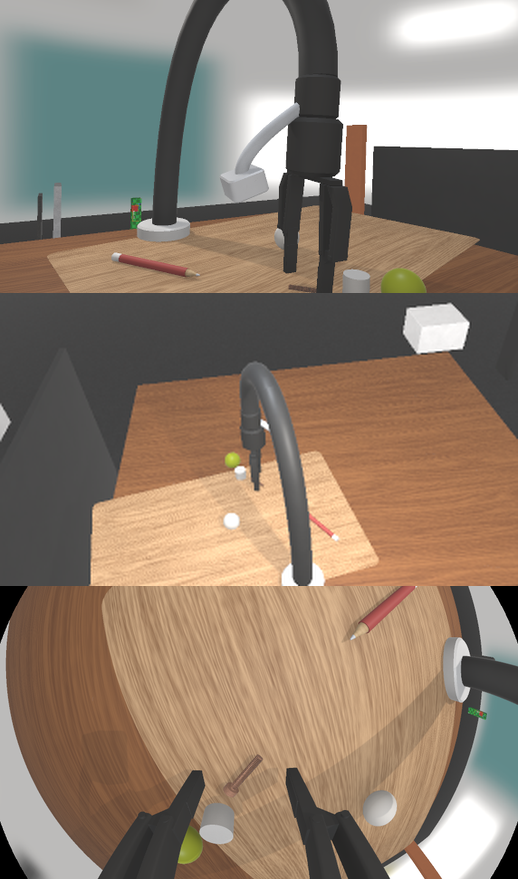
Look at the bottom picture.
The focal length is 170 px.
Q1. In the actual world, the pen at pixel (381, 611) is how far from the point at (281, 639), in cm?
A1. 8.8 cm

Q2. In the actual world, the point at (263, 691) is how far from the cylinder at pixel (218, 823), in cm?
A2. 10.5 cm

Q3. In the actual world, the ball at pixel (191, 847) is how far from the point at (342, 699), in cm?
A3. 17.6 cm

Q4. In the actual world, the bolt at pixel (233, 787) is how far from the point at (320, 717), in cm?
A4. 8.5 cm

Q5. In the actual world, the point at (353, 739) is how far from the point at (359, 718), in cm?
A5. 1.8 cm

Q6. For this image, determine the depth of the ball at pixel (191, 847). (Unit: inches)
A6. 4.6 in

